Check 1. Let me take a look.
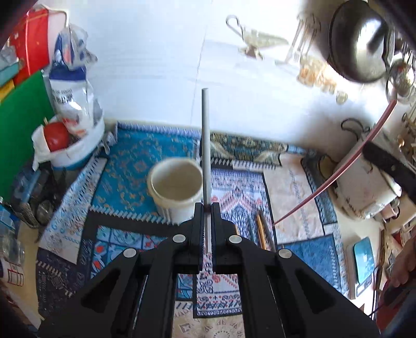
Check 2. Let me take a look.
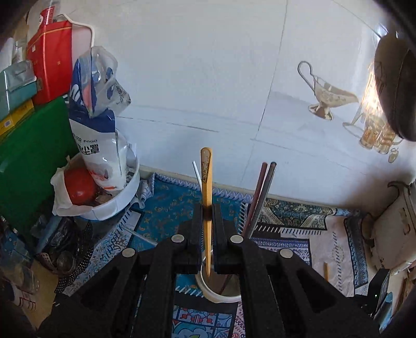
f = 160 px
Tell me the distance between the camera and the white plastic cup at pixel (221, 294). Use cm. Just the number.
15.8
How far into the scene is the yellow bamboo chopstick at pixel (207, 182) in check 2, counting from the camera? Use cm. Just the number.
12.6
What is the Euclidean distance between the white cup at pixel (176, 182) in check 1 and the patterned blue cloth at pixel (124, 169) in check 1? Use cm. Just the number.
15.6
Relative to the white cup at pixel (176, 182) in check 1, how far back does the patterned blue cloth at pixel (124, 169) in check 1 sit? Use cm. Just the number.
6.8
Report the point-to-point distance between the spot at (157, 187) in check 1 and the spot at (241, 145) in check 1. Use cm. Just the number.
25.4
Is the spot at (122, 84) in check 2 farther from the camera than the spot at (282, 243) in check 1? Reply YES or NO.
NO
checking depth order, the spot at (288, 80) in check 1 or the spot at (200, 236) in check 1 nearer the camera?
spot at (200, 236) in check 1
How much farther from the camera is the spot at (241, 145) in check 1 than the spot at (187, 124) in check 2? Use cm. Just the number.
13.3
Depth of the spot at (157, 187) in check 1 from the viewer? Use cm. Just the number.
24.4
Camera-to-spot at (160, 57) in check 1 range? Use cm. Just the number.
26.2
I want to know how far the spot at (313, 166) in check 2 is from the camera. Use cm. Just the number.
27.6
